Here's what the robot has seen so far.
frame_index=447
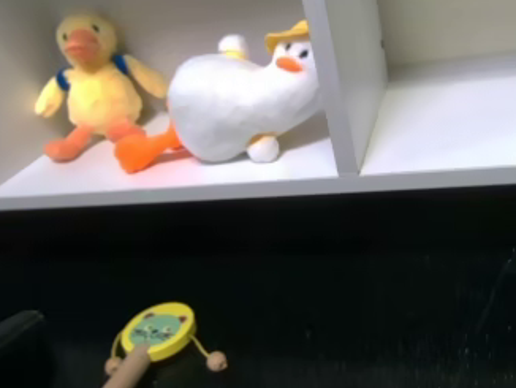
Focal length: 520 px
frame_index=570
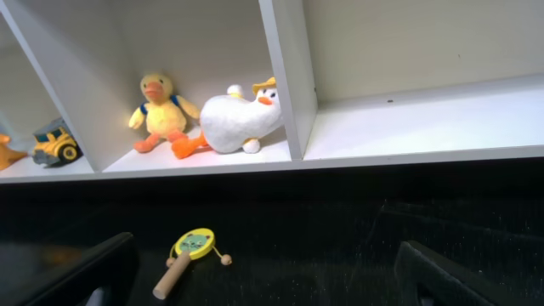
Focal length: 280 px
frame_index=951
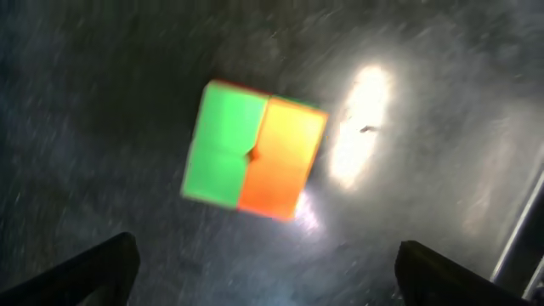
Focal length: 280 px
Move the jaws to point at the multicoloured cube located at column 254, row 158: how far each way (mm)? 9 mm left, 11 mm up
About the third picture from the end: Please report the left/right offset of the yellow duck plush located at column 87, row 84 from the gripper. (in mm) 190 mm left
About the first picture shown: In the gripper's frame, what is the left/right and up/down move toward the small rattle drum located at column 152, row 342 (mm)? 99 mm left, 186 mm down
